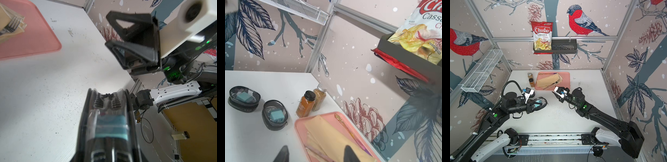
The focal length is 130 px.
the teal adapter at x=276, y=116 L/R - left
